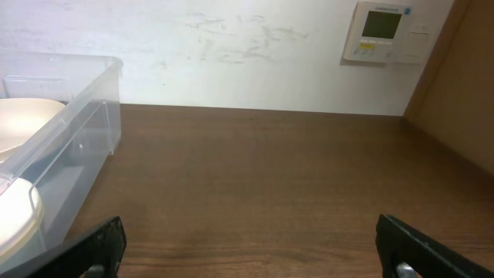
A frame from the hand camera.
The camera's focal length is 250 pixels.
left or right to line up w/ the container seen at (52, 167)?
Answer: left
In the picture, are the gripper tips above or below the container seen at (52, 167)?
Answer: below
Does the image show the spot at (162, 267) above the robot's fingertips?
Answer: no
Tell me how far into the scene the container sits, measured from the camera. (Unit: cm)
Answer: 22.5
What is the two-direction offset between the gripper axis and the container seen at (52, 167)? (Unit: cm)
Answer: 17.5 left, 4.6 down
